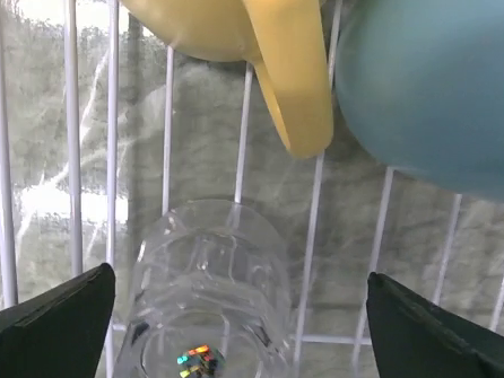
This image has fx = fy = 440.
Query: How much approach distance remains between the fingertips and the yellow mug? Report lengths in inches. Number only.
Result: 0.7
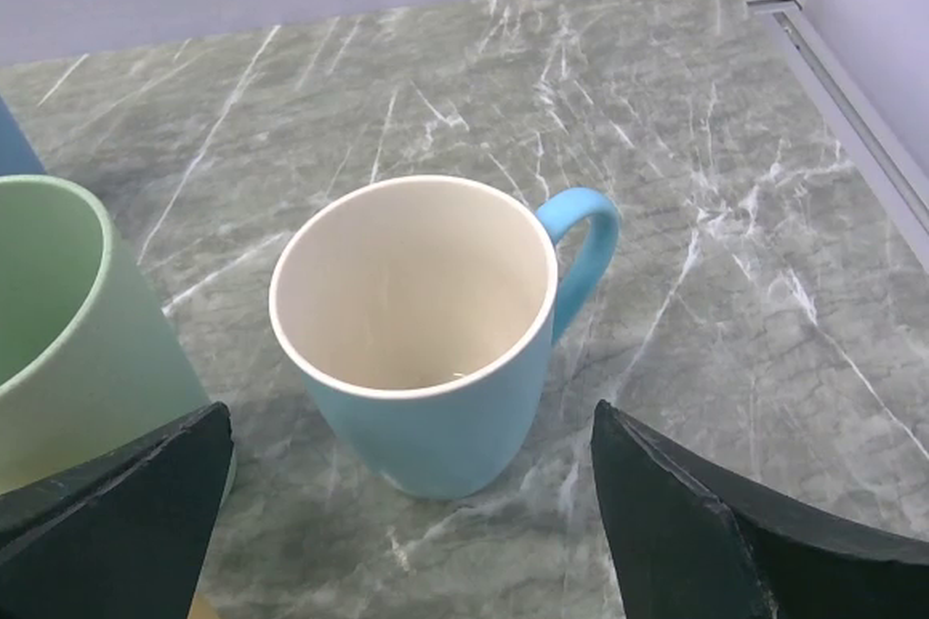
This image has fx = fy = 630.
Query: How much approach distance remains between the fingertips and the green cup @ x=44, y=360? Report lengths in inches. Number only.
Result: 0.3
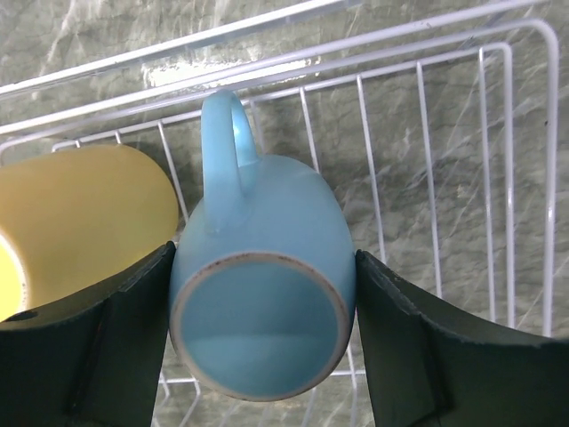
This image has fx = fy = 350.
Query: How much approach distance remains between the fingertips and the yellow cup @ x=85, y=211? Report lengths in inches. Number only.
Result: 0.7
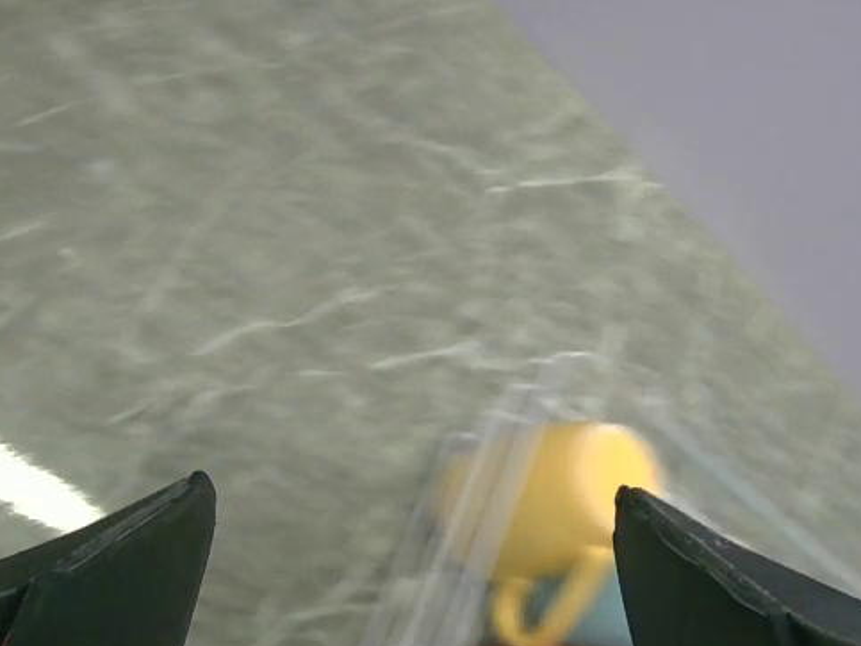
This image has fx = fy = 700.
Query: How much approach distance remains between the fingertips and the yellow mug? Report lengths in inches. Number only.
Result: 3.6
